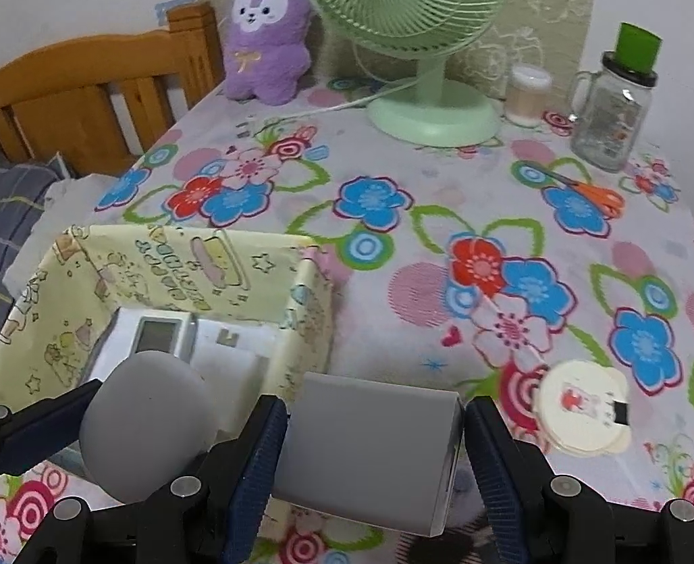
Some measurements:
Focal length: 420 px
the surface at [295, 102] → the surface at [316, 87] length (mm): 54
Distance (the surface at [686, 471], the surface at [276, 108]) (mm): 609
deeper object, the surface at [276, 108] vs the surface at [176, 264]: surface at [276, 108]
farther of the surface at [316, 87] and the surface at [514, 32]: surface at [316, 87]
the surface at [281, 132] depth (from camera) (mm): 489
